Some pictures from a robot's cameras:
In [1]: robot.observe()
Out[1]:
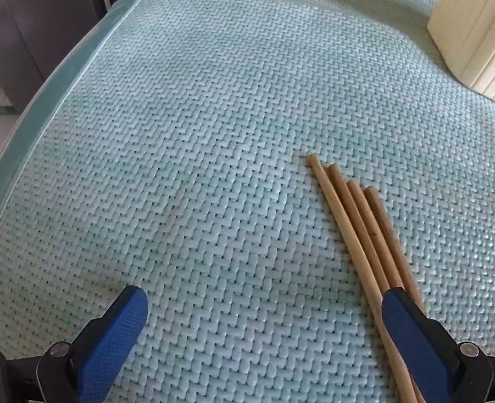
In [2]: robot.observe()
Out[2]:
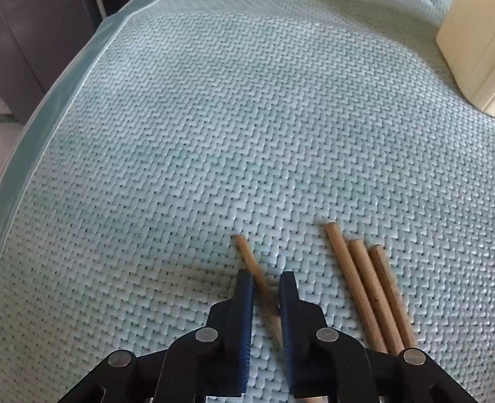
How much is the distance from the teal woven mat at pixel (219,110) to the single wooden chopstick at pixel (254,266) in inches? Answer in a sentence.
The segment joining the teal woven mat at pixel (219,110) and the single wooden chopstick at pixel (254,266) has a length of 3.9 inches.

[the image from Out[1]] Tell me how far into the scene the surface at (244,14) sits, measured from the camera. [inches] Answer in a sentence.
In camera coordinates, the surface at (244,14) has a depth of 8.5 inches.

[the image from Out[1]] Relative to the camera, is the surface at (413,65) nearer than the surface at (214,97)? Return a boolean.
false

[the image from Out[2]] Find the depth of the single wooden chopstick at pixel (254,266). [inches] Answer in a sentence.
Along the camera's viewing axis, the single wooden chopstick at pixel (254,266) is 5.1 inches out.

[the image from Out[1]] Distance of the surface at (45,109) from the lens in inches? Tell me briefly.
The surface at (45,109) sits 6.9 inches from the camera.

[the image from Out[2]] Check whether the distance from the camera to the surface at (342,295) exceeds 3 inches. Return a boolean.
true

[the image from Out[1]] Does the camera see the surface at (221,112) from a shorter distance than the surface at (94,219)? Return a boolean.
false

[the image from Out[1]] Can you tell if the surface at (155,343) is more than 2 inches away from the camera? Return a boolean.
true

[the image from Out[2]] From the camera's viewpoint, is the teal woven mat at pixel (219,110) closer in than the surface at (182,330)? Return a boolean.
false

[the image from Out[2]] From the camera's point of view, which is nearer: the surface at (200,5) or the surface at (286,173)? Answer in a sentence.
Comparing the surface at (200,5) and the surface at (286,173), the smaller distance from the camera belongs to the surface at (286,173).

